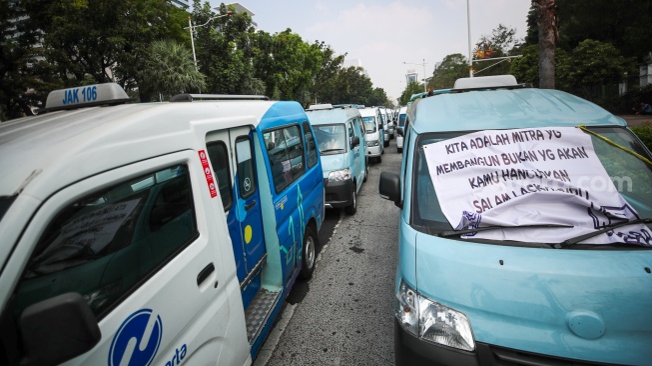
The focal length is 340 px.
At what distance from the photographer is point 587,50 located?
24.0 m

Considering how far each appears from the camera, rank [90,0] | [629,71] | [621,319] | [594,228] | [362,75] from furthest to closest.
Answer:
[362,75]
[629,71]
[90,0]
[594,228]
[621,319]

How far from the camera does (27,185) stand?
1.20 meters

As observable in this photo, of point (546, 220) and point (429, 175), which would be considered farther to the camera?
point (429, 175)

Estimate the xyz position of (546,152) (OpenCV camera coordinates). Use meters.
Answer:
(1.62, -0.22, 2.47)

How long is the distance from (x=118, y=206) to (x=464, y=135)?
7.91 feet

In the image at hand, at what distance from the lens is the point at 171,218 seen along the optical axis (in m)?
1.96

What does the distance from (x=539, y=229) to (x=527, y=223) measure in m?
0.07

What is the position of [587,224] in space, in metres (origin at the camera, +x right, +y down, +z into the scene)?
(1.63, 0.26, 2.11)

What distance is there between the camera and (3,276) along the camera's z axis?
1.07m

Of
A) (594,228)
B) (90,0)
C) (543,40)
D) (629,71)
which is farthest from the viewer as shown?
(629,71)

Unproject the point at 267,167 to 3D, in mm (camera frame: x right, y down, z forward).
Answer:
(-555, -146, 3186)

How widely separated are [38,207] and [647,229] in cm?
303

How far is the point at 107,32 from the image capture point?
600 inches

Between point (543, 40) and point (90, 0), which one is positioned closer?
point (543, 40)

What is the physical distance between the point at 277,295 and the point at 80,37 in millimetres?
17121

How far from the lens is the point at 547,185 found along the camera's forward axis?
2344mm

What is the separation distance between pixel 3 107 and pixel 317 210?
18.3 metres

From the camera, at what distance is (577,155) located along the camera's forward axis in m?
2.44

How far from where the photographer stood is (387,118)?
2208cm

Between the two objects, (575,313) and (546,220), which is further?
(546,220)

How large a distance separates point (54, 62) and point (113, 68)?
250 centimetres

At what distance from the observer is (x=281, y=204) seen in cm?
337
